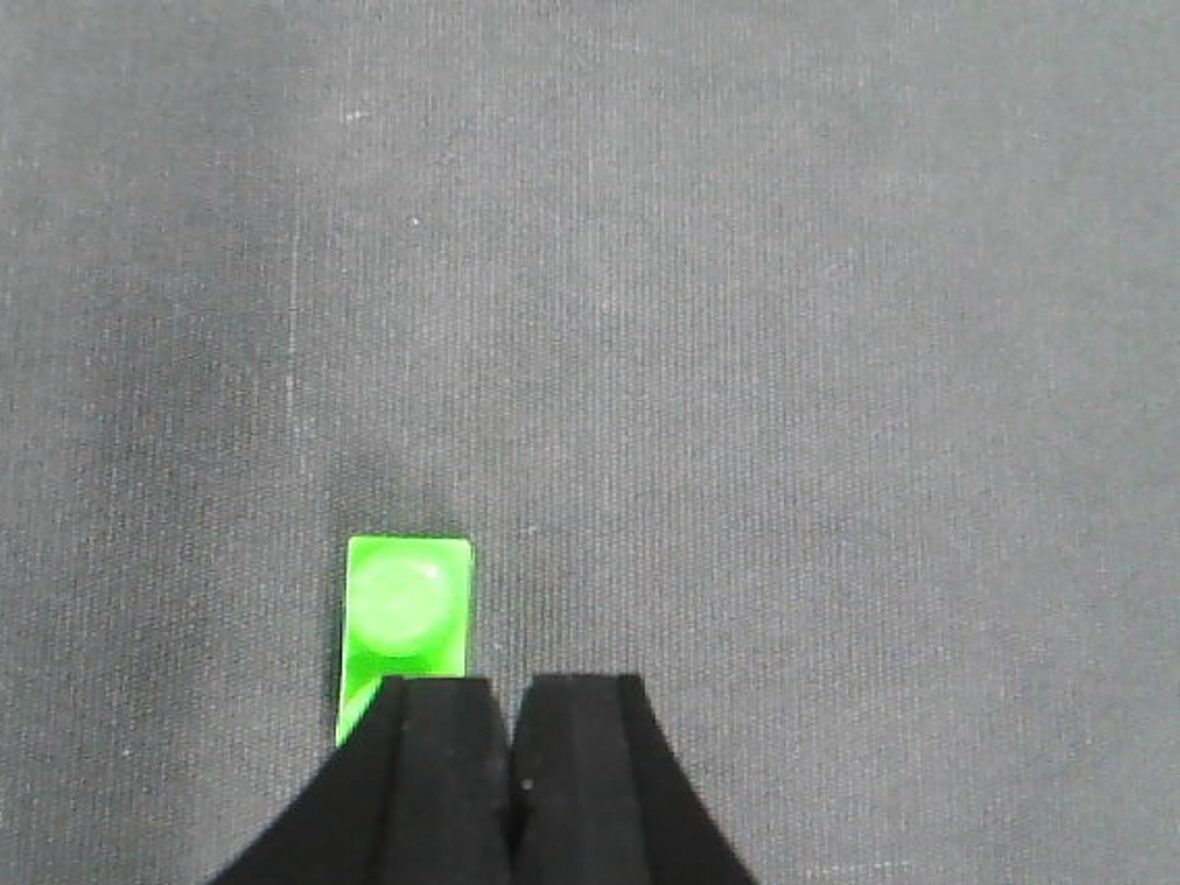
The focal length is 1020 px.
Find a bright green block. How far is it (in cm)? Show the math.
Location: (407, 585)
Opposite edges: (342, 638), (466, 646)
Apparent size = sqrt((466 - 342)^2 + (646 - 638)^2) = 124 px
True size: about 2.9 cm
Distance = focal length * true size / apparent size = 1020 * 2.9 / 124 = 23.9 cm
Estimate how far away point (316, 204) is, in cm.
30.7
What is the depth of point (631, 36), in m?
0.314
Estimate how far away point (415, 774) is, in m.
0.093
